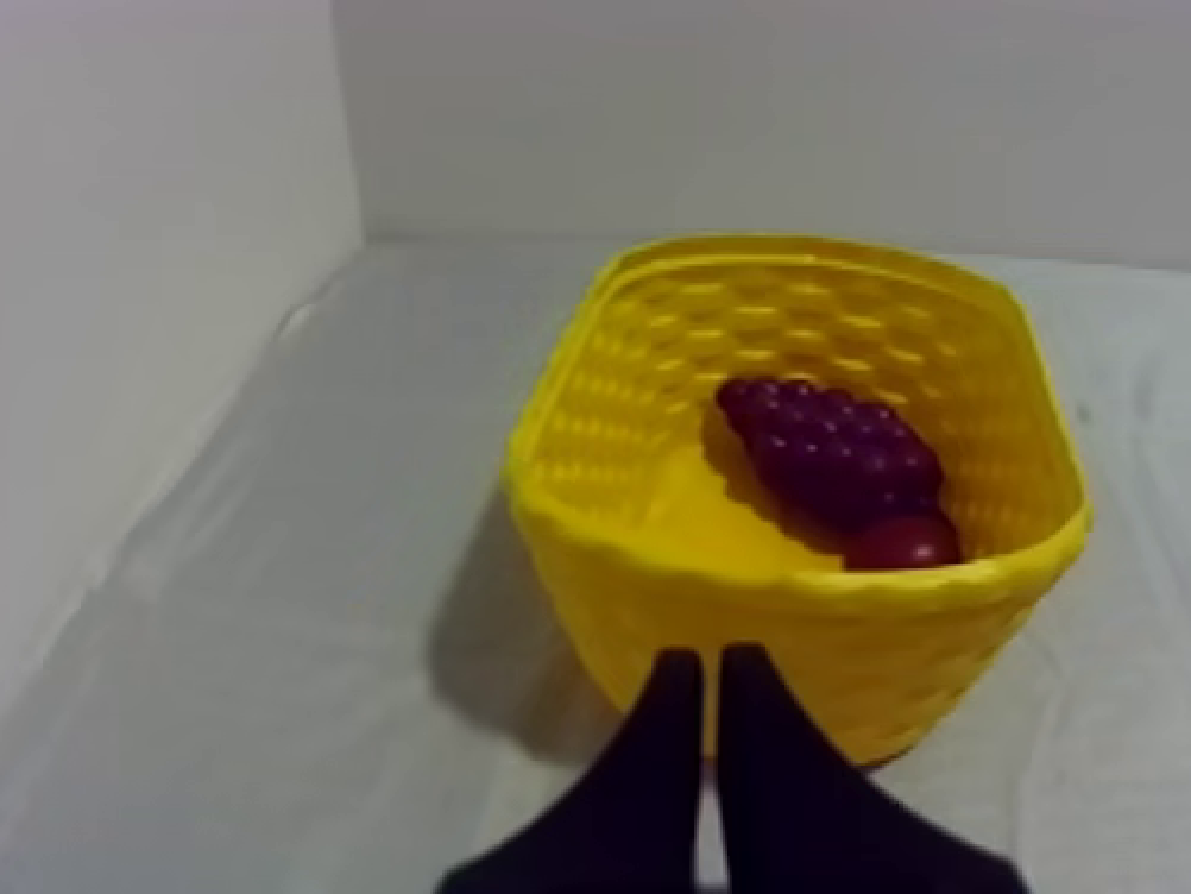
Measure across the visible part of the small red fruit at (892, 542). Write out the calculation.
Real span ≈ 4.4 cm
Edge pixels: (844, 545), (955, 539)
Apparent span = sqrt((955 - 844)^2 + (545 - 539)^2) = 111 px
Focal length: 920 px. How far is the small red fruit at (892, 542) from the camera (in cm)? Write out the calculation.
Distance from the camera = focal length * real span / apparent span = 920 * 4.4 / 111 = 36.5 cm
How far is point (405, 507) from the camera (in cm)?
44.0
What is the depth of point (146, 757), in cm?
31.5
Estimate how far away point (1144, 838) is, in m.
0.274
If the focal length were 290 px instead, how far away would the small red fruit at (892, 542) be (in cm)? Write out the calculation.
Distance from the camera = focal length * real span / apparent span = 290 * 4.4 / 111 = 11.5 cm
